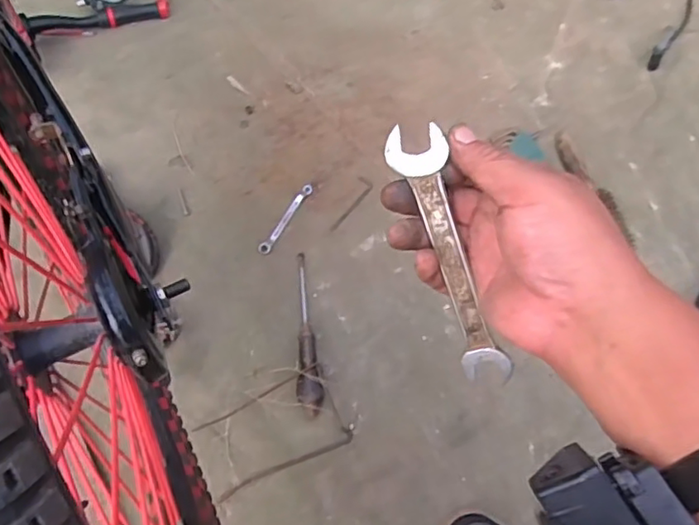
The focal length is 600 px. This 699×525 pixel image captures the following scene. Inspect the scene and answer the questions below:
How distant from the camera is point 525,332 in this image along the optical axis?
30.2 cm

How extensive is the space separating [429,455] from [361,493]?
0.099 m

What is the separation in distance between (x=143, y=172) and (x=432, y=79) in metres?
0.522

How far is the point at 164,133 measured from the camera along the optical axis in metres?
0.939

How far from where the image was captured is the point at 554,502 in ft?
0.857

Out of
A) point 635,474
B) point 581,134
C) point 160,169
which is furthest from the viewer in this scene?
point 581,134

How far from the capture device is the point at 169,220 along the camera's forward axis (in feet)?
2.864

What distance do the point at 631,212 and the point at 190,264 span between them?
2.183 feet

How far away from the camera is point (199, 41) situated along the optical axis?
105.0 cm

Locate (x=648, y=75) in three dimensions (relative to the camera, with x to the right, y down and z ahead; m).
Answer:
(0.511, -0.320, 1.062)

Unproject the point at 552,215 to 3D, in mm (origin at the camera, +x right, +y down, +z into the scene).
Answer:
(94, -22, 284)

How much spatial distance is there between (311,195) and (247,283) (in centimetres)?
17.1

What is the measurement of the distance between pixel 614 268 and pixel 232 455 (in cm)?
58.5

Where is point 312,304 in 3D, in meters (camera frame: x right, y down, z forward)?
(-0.053, 0.059, 0.841)

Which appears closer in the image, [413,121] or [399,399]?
[399,399]

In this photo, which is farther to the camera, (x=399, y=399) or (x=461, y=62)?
(x=461, y=62)

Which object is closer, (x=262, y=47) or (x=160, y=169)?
(x=160, y=169)

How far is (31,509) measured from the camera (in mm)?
152

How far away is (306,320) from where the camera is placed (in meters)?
0.828

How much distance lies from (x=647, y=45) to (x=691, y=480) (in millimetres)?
1030

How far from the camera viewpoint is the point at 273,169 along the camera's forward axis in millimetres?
937

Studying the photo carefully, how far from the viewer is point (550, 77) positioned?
3.464 feet

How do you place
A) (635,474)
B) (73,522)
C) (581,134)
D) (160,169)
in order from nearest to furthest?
(73,522) < (635,474) < (160,169) < (581,134)
